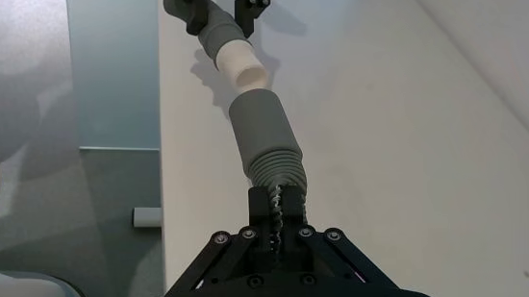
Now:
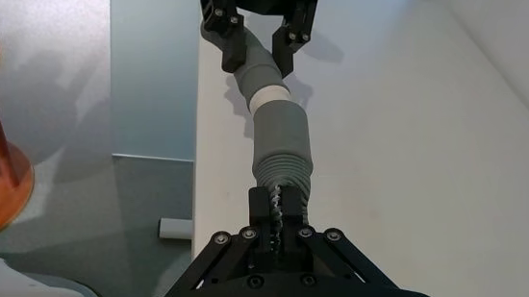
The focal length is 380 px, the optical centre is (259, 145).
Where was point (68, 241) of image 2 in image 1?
[40, 238]
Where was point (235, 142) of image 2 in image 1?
[200, 112]
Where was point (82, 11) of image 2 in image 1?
[37, 3]
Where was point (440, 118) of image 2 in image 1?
[397, 84]
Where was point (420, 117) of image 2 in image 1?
[378, 83]
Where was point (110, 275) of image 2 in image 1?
[86, 268]
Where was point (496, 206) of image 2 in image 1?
[450, 160]
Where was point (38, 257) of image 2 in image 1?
[9, 255]
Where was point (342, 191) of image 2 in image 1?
[307, 153]
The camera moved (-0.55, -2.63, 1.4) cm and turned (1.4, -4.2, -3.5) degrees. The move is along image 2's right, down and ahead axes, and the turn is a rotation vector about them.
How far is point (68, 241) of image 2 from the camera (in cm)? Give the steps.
Match in image 1: (40, 238)
Lens distortion: small
With the camera's turn undone = (40, 238) rotated by (-1.4, 4.2, 3.5) degrees = (69, 232)
Parallax in y = 232 - 241 = -9 px, too small to triangulate
Depth ≈ 117.2 cm
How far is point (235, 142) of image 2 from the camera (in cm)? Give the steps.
Match in image 1: (200, 112)
Lens distortion: small
With the camera's turn undone = (200, 112) rotated by (-1.4, 4.2, 3.5) degrees = (230, 119)
Parallax in y = 119 - 142 = -23 px
Pixels from centre = 119 - 145 = -26 px
Depth = (focal length * move down - pixels from centre * move ahead) / parallax = (380 * (-2.63) - (-26) * 1.4) / (-23) = (-999.4 - (-36.4)) / (-23) = -963 / (-23) = 41.9 cm
